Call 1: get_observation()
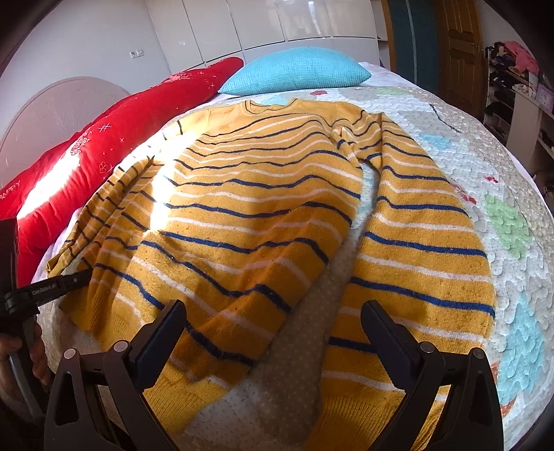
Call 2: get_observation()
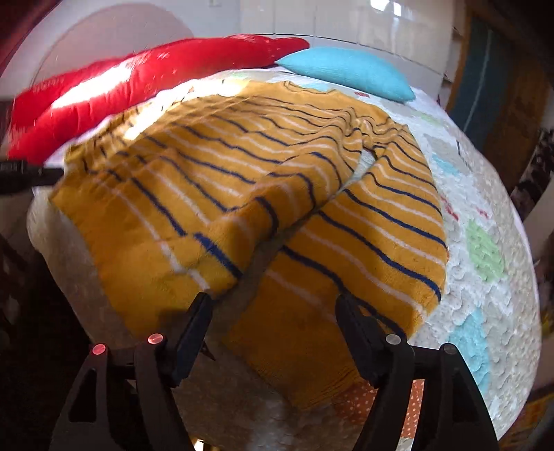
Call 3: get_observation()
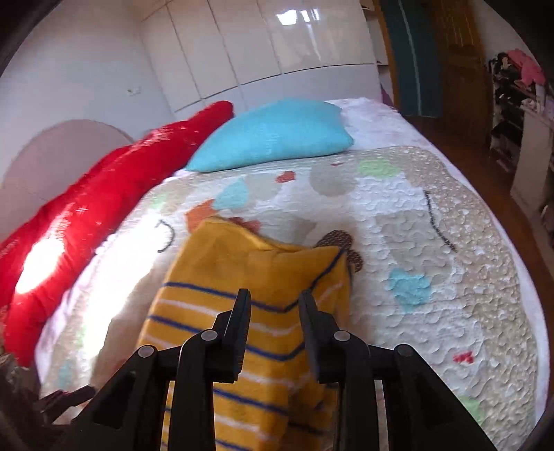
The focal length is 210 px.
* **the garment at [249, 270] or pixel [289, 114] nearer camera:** The garment at [249, 270].
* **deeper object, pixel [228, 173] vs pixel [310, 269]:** Pixel [228, 173].
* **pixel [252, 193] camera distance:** 0.427 m.
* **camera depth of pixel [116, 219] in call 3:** 0.537 m.
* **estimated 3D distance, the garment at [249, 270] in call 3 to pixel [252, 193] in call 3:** 0.247 m.
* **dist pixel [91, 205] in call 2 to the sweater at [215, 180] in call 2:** 0.146 m.
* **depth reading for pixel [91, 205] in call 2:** 0.166 m.
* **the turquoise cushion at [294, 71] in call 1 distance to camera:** 0.444 m.
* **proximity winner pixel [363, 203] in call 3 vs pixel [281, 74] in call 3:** Pixel [363, 203] in call 3.
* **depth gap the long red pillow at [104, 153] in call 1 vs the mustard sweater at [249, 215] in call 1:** 0.215 m.
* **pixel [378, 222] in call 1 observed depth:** 0.155 m.
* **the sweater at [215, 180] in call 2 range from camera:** 0.187 m.
